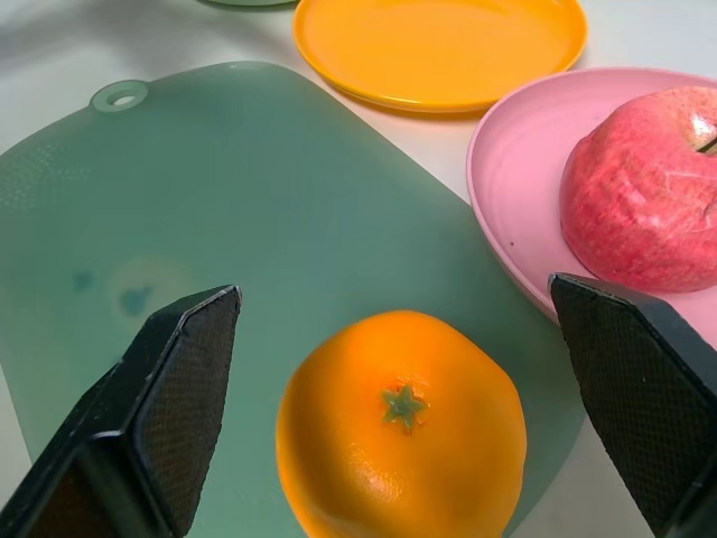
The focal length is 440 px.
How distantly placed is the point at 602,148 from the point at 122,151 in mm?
250

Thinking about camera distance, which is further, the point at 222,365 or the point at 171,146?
the point at 171,146

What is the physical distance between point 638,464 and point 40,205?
28.1 centimetres

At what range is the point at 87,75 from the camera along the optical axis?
30.9 cm

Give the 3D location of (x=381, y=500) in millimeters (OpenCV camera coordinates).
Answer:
(7, 56, 106)

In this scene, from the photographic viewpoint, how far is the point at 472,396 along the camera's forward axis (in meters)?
0.117

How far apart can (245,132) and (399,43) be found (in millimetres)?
138

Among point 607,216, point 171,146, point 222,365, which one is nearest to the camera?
point 222,365

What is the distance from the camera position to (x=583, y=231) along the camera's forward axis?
0.601 ft

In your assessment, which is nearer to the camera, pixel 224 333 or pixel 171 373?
pixel 171 373

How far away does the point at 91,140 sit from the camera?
0.266 metres

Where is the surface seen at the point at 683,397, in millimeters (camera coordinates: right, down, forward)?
(46, 18, 61)

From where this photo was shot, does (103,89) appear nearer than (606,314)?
No

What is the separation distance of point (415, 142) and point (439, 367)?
6.83 inches

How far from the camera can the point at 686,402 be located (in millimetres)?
61

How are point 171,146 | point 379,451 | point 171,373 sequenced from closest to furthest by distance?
point 171,373, point 379,451, point 171,146

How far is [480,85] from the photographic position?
0.286m

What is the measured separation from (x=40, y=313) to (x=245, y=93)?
178 mm

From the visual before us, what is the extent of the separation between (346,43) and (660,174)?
242 millimetres

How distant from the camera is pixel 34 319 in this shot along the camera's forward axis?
20.1cm

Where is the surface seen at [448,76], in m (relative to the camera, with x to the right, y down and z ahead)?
(0.063, -0.127, 0.293)

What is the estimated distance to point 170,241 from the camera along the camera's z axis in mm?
223

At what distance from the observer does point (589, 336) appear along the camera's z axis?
0.278 feet
